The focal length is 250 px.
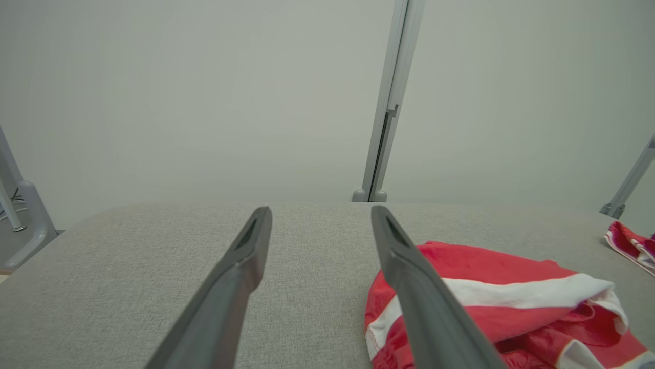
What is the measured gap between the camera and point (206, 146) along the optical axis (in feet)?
2.28

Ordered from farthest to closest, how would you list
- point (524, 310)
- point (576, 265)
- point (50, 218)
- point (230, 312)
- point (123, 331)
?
point (50, 218) > point (576, 265) > point (123, 331) > point (524, 310) > point (230, 312)

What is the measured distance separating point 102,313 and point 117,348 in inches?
1.90

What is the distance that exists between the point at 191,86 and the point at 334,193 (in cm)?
49.2

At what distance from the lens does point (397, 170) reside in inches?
31.47

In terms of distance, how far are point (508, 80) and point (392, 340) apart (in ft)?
2.69

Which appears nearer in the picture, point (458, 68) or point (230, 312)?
point (230, 312)

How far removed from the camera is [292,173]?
76.3cm

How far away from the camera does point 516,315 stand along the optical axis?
174mm

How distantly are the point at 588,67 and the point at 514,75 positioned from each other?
0.810 ft

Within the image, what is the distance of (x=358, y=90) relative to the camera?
26.53 inches

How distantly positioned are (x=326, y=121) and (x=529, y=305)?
2.015 feet

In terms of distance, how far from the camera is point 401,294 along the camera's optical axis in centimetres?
7.4

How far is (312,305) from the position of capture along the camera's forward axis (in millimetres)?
246

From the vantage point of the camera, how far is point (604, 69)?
704mm

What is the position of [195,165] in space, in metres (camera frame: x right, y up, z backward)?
(-0.377, 0.083, -0.715)

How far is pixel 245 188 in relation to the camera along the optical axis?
768 millimetres

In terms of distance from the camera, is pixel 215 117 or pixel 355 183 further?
pixel 355 183

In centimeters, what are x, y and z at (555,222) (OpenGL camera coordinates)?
(43.5, -5.3, -46.4)

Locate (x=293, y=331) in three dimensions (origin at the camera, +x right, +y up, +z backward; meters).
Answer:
(-0.030, -0.122, -0.221)

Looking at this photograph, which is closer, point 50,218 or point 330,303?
point 330,303

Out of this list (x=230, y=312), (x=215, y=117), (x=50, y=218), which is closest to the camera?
(x=230, y=312)

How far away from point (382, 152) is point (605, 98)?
737 millimetres
